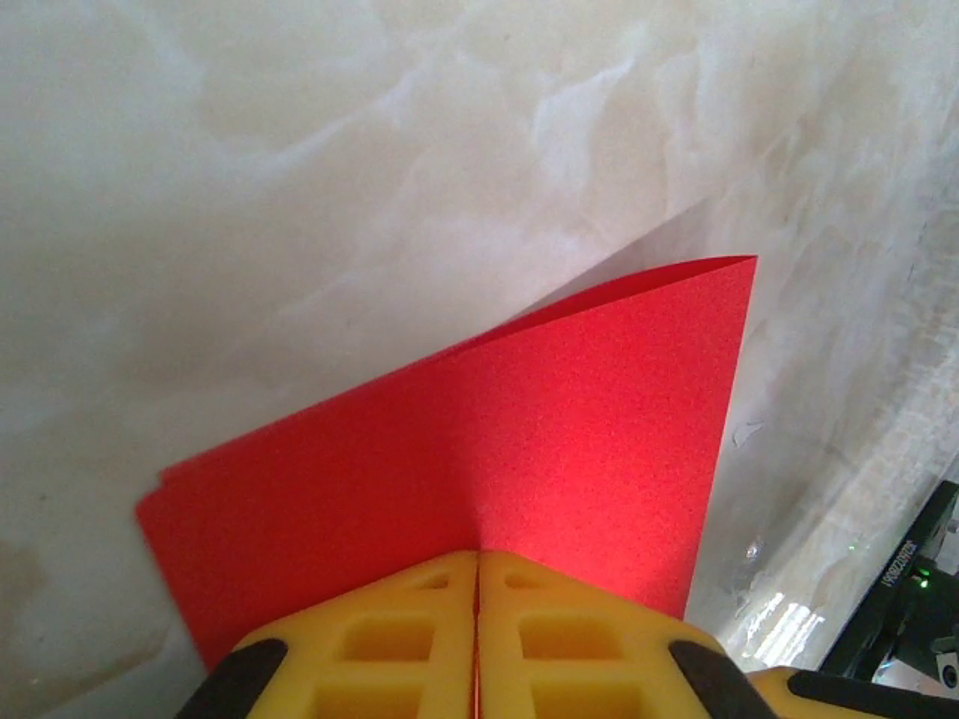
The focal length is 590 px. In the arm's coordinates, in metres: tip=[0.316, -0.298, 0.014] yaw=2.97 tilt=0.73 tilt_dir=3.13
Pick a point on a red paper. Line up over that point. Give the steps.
Red paper: pixel (555, 441)
Where the gripper would land: (472, 577)
Offset right in the picture ≈ 0.016 m
Offset up in the picture ≈ 0.020 m
Picture right, in the arm's axes = (cos(yaw), sin(yaw)) = (cos(2.97), sin(2.97)) = (-0.985, 0.171)
Picture up, in the arm's axes = (-sin(yaw), cos(yaw)) = (-0.171, -0.985)
Move = offset right × picture right + offset up × picture up = 0.016 × (-0.985, 0.171) + 0.020 × (-0.171, -0.985) = (-0.019, -0.017) m
New position = tip + move = (0.316, -0.298) + (-0.019, -0.017) = (0.297, -0.315) m
Length of the move = √((-0.019)² + (-0.017)²) = 0.025 m
Lined up before the move (within 0.02 m)? 0.025 ≥ 0.02, so no
